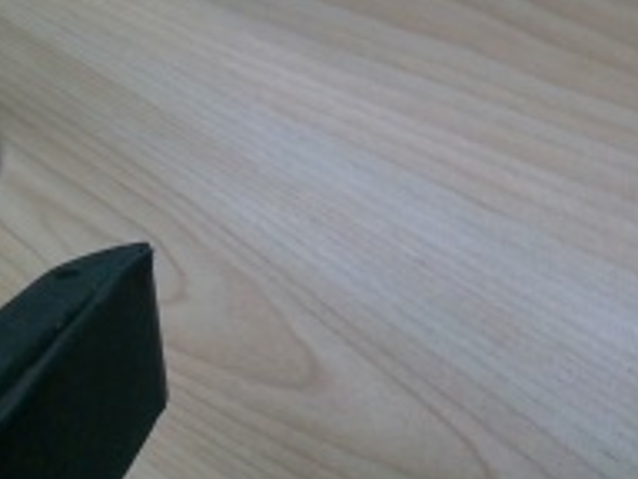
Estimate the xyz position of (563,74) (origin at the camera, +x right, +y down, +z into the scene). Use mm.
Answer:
(65, -44, 185)

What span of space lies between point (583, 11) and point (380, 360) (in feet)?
0.396

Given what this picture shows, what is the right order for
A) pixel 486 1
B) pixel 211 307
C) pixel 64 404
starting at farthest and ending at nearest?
pixel 486 1, pixel 211 307, pixel 64 404

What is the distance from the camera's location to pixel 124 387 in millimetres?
84

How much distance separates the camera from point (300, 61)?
0.658 ft

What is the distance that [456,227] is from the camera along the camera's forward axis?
16.4cm

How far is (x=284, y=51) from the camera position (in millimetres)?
204

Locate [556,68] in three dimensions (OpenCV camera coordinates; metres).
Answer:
(0.064, -0.046, 0.187)

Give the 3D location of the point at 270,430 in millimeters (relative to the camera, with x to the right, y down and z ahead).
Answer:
(-9, 37, 145)

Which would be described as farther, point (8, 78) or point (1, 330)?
point (8, 78)

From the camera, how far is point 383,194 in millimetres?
172

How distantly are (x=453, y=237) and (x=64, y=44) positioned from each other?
5.05 inches

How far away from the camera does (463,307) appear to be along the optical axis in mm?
153

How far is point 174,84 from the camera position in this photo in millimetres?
202

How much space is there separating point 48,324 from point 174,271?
0.310ft

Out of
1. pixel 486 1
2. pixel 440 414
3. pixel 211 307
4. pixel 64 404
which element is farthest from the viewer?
pixel 486 1

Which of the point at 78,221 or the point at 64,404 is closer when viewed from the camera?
the point at 64,404

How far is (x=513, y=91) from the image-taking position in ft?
0.606

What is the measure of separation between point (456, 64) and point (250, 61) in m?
0.057

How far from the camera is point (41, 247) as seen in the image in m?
0.177

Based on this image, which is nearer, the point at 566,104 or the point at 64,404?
the point at 64,404

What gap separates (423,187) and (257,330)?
51 millimetres

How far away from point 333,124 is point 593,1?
0.283ft
